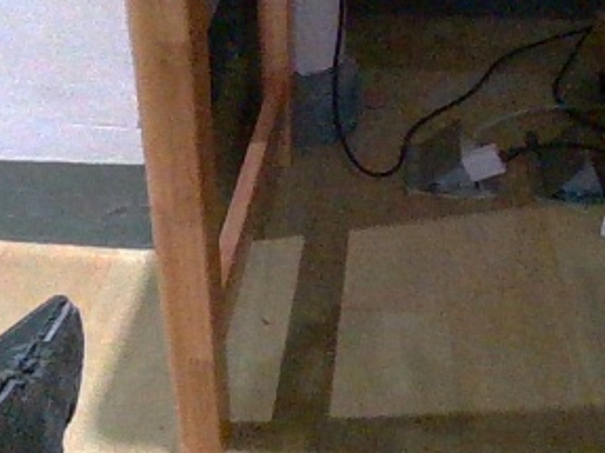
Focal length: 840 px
> Which object, the spot at pixel [57, 277] or the spot at pixel [140, 449], has more distance to the camera?
The spot at pixel [57, 277]
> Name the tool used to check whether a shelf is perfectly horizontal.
A spirit level
> How far is the spot at pixel [7, 416] from where the picture was taken (mm)? Write numbers in words.
Eighty-four millimetres
> distance from camera to the bench leg @ [161, 64] (mm)? Write numbers in words.
Four hundred ninety-seven millimetres
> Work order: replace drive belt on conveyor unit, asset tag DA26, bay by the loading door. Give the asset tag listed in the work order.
DA26
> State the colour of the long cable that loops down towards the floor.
Black
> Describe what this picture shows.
A view of the floor beneath a piece of wooden furniture, with a black cable and some items lying in the shade, and a dark pointed object at the lower left edge.
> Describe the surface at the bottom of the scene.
It is a light tan floor with patches of shadow and light.
